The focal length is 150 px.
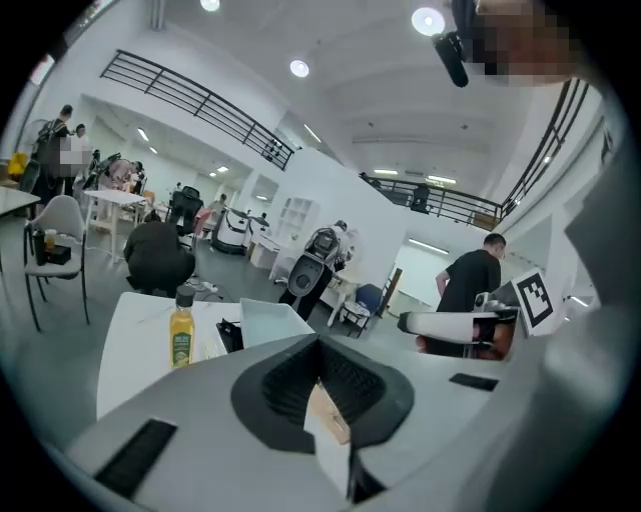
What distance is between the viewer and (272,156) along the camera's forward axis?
3.902 meters

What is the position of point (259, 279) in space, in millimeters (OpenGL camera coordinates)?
(-1122, -450, -2719)

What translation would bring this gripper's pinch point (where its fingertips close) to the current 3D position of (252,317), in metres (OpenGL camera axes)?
(-0.195, -0.121, -0.278)

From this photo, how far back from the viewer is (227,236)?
3.180 metres

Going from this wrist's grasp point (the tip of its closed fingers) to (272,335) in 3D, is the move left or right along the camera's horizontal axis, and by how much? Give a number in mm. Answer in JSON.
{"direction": "left", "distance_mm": 133}

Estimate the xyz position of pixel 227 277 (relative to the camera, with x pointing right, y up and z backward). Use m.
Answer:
(-1.499, -0.358, -2.244)

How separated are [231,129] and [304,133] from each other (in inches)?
98.47

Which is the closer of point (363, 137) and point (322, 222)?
point (322, 222)

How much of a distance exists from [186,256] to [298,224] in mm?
2291

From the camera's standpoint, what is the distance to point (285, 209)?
3.524 metres

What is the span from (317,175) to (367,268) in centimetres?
244.5

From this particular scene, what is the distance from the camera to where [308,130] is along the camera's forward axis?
4.325 metres

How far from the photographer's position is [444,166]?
3372mm

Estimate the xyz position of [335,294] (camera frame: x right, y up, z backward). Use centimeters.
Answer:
(26.2, -66.3, -251.8)

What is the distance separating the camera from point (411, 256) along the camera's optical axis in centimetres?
376.2

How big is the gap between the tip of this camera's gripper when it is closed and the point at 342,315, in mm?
2592

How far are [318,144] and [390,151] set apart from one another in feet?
8.255

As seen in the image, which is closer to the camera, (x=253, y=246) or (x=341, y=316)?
(x=341, y=316)

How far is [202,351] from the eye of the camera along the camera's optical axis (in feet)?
0.889

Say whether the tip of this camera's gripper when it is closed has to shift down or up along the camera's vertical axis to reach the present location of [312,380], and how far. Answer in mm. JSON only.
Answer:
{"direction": "down", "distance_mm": 39}

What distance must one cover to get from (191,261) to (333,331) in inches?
79.62

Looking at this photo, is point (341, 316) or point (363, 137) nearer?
point (341, 316)

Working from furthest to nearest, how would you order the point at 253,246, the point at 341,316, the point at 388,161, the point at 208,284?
1. the point at 388,161
2. the point at 253,246
3. the point at 341,316
4. the point at 208,284

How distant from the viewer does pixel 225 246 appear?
3.152 m

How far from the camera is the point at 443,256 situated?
3.307m

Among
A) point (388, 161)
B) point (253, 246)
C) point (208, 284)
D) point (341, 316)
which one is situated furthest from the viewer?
point (388, 161)

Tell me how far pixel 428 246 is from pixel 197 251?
5.471 m
